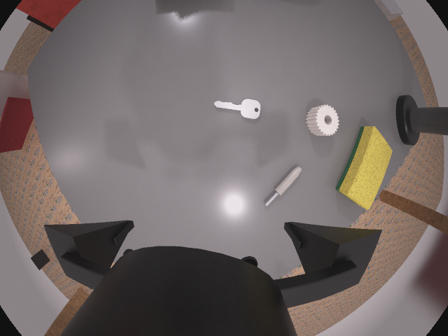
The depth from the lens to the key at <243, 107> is 14 centimeters.
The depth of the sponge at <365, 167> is 13 centimeters.
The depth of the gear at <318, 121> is 13 centimeters.
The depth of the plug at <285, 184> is 15 centimeters.
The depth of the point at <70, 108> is 13 centimeters.
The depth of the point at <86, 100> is 13 centimeters.
